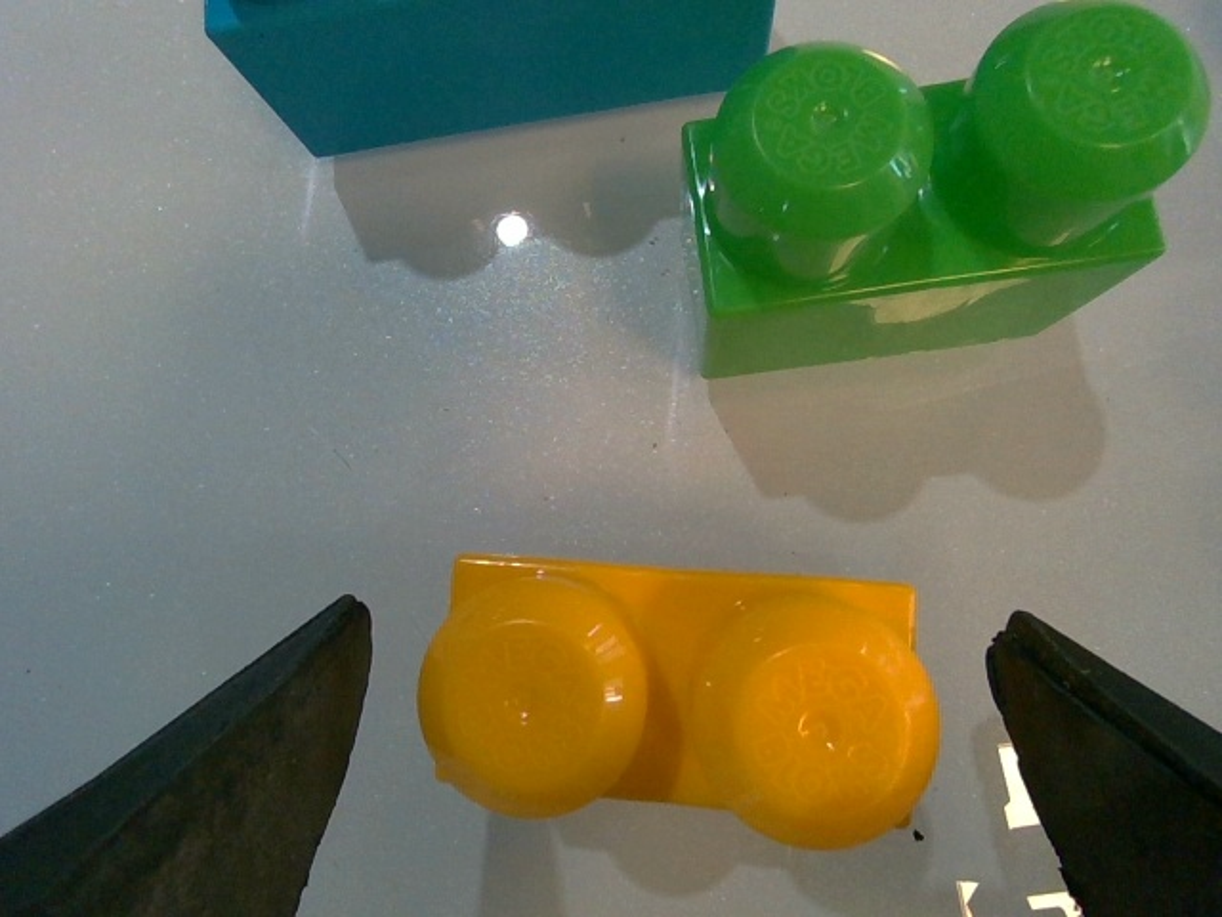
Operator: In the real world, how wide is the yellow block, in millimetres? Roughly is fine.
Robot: 29 millimeters
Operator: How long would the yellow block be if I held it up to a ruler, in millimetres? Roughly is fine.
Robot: 55 millimeters
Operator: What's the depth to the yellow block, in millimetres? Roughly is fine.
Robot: 78 millimeters
